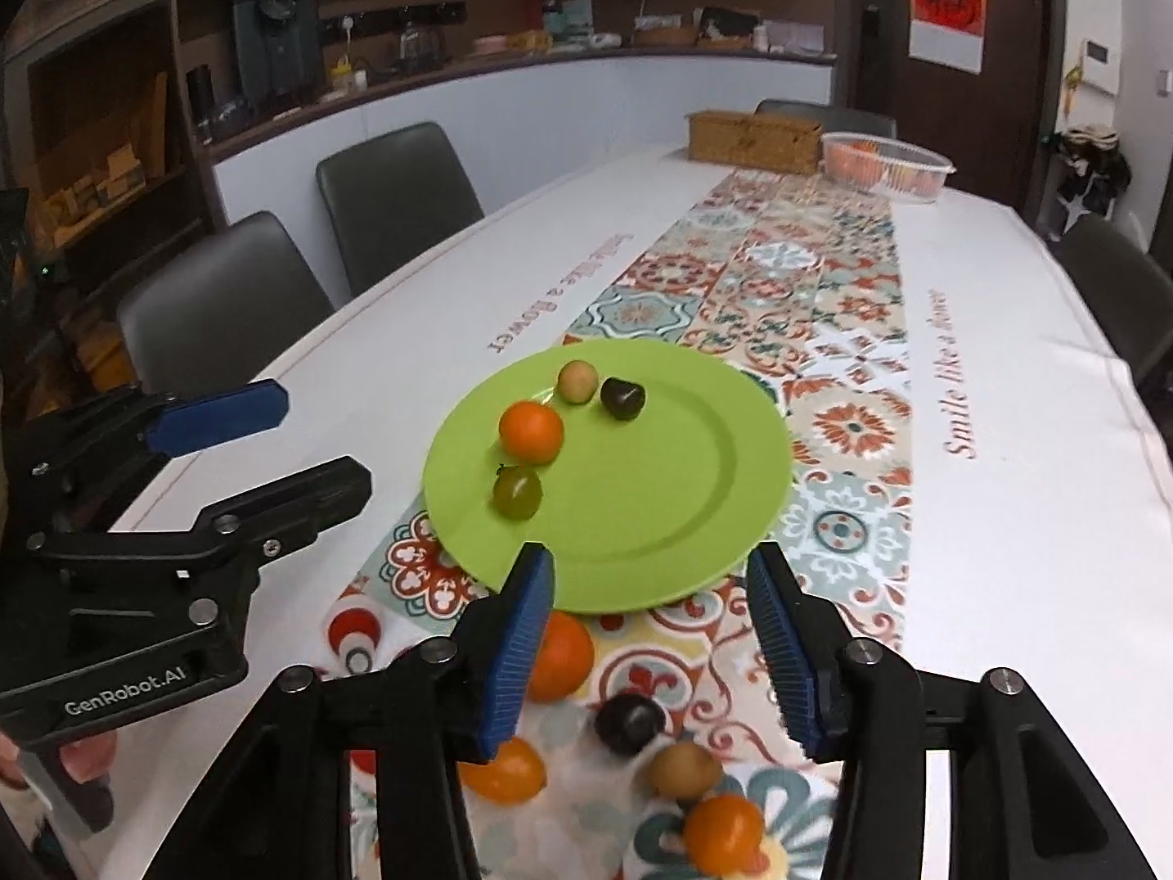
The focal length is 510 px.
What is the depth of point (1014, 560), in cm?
23.7
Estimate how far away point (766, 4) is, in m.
1.482
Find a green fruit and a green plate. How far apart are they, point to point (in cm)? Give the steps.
Green fruit: pixel (518, 492), depth: about 26.1 cm
Green plate: pixel (653, 503), depth: about 28.1 cm
Gap in the image plane: about 7.3 cm
Depth gap = 28.1 - 26.1 = 2.0 cm
Total distance = sqrt(gap in the image plane^2 + depth gap^2) = sqrt(7.3^2 + 2.0^2) = 7.6 cm
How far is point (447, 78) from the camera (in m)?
1.026
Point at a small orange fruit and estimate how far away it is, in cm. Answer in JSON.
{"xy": [563, 662], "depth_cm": 18.9}
